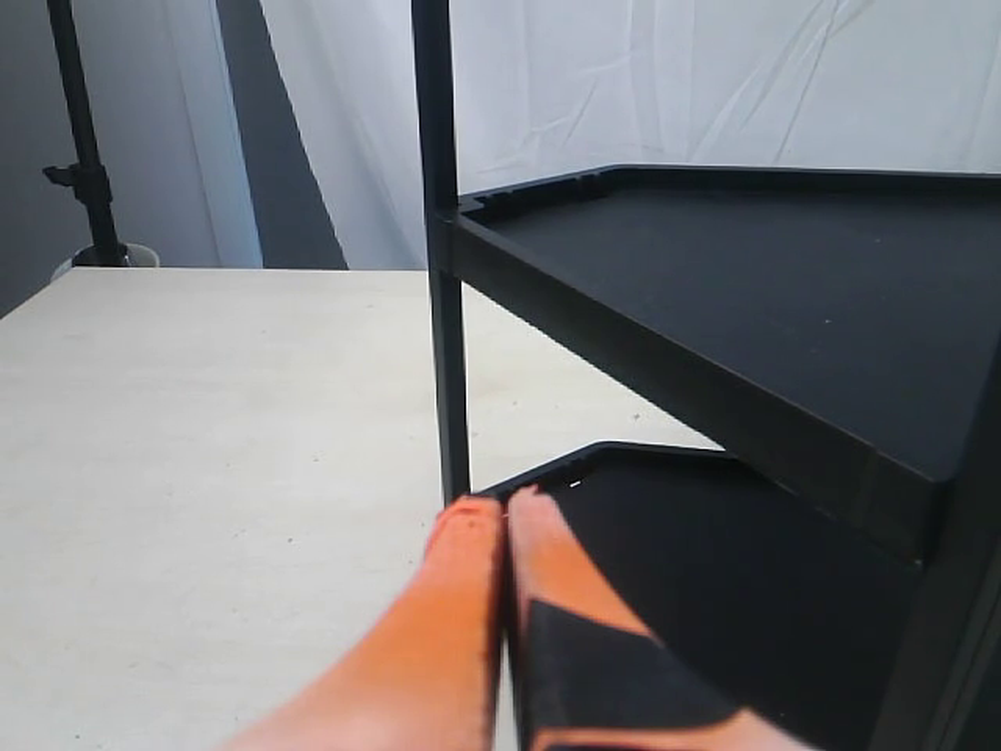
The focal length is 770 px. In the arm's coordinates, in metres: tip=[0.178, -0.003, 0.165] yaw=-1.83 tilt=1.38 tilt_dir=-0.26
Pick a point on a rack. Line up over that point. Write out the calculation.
Rack: pixel (720, 280)
Where the gripper would land: below the image
Offset right in the image ≈ 0.078 m
Offset up in the image ≈ 0.160 m
Image right, in the arm's axes = (cos(yaw), sin(yaw)) = (cos(-1.83), sin(-1.83)) = (-0.256, -0.967)
Image up, in the arm's axes = (-sin(yaw), cos(yaw)) = (0.967, -0.256)
Move = offset right × image right + offset up × image up = 0.078 × (-0.256, -0.967) + 0.160 × (0.967, -0.256) = (0.135, -0.116) m
Goal = tip + move = (0.178, -0.003) + (0.135, -0.116) = (0.313, -0.119) m
Distance to move = √(0.135² + (-0.116)²) = 0.178 m
Lined up before moving (within 0.02 m)? 0.178 ≥ 0.02, so no
